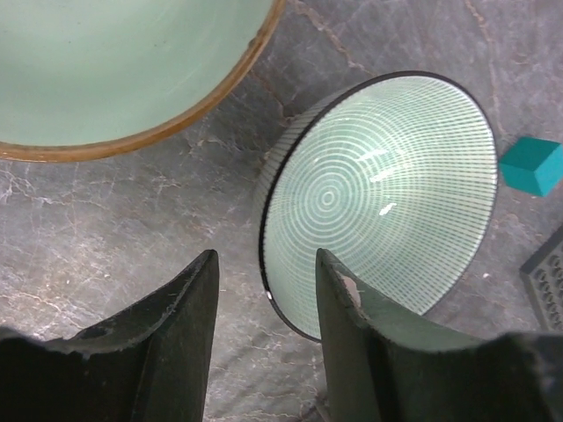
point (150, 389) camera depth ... 2.5 inches.
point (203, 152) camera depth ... 6.6 inches.
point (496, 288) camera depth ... 11.8 inches.
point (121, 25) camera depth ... 5.5 inches.
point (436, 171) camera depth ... 6.6 inches.
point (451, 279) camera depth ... 6.9 inches.
